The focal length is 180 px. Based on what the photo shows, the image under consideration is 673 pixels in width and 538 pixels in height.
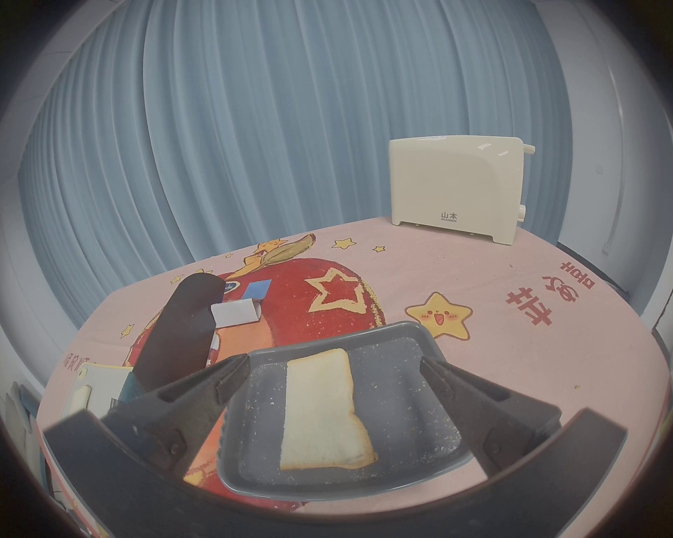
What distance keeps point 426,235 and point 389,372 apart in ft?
0.804

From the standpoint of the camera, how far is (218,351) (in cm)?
15.8

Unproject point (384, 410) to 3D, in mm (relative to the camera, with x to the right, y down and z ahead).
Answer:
(30, 88, 94)

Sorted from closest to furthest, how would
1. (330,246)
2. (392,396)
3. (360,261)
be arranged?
(392,396) < (360,261) < (330,246)

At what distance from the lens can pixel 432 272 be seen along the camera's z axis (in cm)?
20.6

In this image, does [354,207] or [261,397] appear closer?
[261,397]

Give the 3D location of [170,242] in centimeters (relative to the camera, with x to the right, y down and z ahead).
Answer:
(-90.8, -14.7, 77.8)

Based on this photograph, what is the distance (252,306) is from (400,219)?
0.293 meters

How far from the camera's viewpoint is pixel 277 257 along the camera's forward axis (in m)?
0.320

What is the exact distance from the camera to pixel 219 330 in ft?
0.605

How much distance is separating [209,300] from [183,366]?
0.084 m

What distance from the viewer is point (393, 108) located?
667 millimetres

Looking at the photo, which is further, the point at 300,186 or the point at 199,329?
the point at 300,186

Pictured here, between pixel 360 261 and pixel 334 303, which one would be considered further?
pixel 360 261

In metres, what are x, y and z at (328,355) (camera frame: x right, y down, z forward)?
(-0.006, 0.062, 0.124)

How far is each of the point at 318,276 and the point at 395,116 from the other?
3.020 ft

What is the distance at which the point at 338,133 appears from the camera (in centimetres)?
69.2

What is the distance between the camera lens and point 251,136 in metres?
0.636

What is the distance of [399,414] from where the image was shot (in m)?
0.089

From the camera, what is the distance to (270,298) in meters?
0.220

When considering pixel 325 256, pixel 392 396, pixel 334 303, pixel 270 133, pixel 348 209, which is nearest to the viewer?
pixel 392 396

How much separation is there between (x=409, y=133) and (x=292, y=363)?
1015 mm

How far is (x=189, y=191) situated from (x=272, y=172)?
1.454 ft
